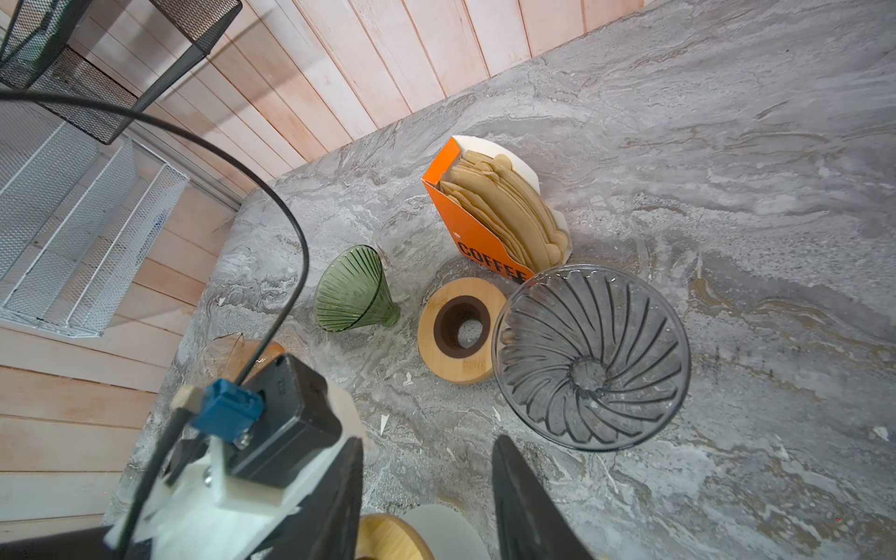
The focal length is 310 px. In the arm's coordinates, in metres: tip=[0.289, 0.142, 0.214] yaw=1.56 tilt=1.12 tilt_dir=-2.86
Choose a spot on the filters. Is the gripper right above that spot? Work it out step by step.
Filters: at (500, 208)
Going straight down, the gripper lands at: (557, 472)
Error right in the image: about 0.007 m (measured parallel to the ground, though from here the point appears left of the landing spot)
Error up in the image: about 0.190 m
Image right, in the arm's axes = (cos(yaw), sin(yaw)) = (cos(1.56), sin(1.56)) = (0.011, 1.000)
Image up, in the arm's axes = (-sin(yaw), cos(yaw)) = (-1.000, 0.011)
Move = error right * image right + error up * image up = 0.007 * (0.011, 1.000) + 0.190 * (-1.000, 0.011) = (-0.190, 0.009) m
Target = tip + move = (0.289, 0.142) + (-0.190, 0.009) = (0.099, 0.151) m
Length of the move = sqrt((-0.190)^2 + 0.009^2) = 0.190 m
Lined up (within 0.02 m)? 0.190 >= 0.02, so no
